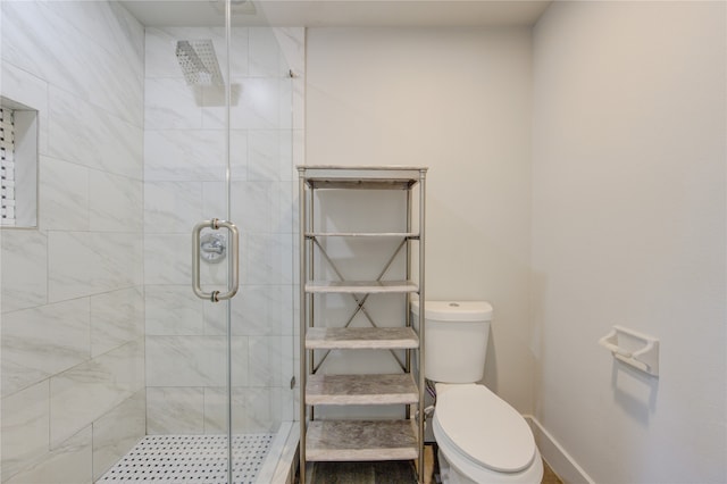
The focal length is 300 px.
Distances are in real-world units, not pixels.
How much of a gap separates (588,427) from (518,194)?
3.84 feet

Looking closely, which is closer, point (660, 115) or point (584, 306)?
point (660, 115)

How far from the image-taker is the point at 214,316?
147cm

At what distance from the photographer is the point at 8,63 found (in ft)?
3.16

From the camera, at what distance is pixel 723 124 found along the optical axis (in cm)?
83

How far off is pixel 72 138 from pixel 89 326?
766 mm

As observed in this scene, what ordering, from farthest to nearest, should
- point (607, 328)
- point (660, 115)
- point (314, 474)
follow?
point (314, 474) → point (607, 328) → point (660, 115)

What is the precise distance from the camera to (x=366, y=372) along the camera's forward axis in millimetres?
1725

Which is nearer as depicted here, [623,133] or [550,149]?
[623,133]

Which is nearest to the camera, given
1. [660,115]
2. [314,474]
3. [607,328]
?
[660,115]

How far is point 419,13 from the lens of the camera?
1.59 m

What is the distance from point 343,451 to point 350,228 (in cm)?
109

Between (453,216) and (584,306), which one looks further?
(453,216)

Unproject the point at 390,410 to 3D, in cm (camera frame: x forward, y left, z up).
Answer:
(172, -15, -96)

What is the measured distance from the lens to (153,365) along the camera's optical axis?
1535mm

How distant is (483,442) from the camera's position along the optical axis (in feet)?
3.61

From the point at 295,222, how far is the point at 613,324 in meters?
1.53

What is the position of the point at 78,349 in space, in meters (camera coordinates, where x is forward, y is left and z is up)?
(1.22, 1.15, -0.43)

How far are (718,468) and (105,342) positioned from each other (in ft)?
7.19

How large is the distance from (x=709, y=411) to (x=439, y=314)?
90 cm

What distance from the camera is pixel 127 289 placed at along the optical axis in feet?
4.73

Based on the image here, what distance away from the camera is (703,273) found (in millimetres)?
872

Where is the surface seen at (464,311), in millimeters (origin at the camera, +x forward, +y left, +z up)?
(1521, -507, -353)
